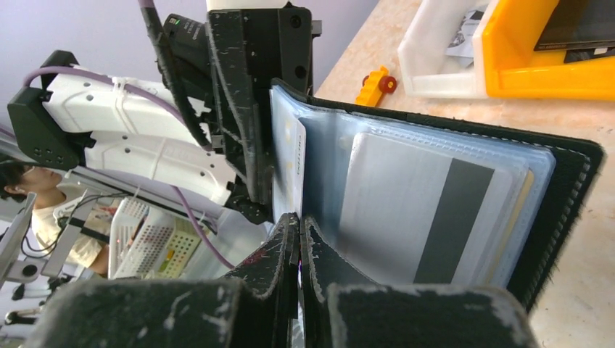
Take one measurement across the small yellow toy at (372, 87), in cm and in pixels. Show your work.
Physical size ≈ 4.5 cm
Edges: (365, 78), (381, 98)
Size in the image = √((381 − 365)² + (98 − 78)²) = 26 px
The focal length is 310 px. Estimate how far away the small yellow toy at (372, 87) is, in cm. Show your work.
Distance from the camera = focal length × physical size / size in the image = 310 × 4.5 / 26 = 53.7 cm
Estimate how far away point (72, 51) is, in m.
0.599
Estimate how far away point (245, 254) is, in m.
0.674
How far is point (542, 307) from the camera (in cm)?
25.1
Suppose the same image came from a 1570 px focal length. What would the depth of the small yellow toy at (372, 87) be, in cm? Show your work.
Distance from the camera = focal length × physical size / size in the image = 1570 × 4.5 / 26 = 271.7 cm
